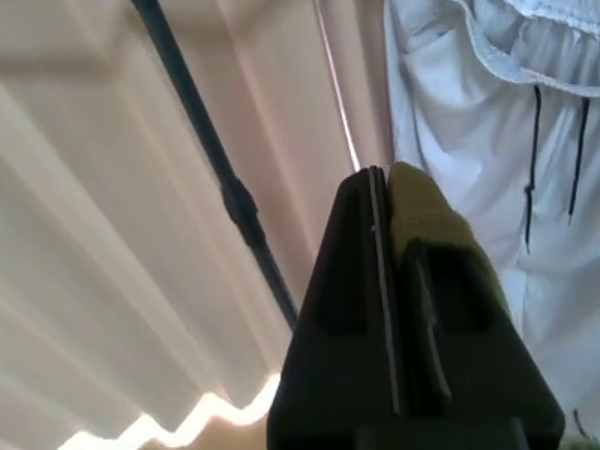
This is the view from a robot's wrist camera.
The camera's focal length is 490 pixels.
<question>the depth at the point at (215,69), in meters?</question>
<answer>Depth: 0.584 meters.</answer>
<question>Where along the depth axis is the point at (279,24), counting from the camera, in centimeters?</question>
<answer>Estimated at 53.2 centimeters.</answer>
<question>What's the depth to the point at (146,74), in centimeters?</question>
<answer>56.8 centimeters or so.</answer>
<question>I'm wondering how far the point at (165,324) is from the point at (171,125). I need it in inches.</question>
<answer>Around 16.8 inches.</answer>
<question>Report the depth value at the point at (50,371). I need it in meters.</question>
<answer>I'd estimate 0.968 meters.</answer>
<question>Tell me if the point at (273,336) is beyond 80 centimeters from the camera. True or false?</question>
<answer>true</answer>
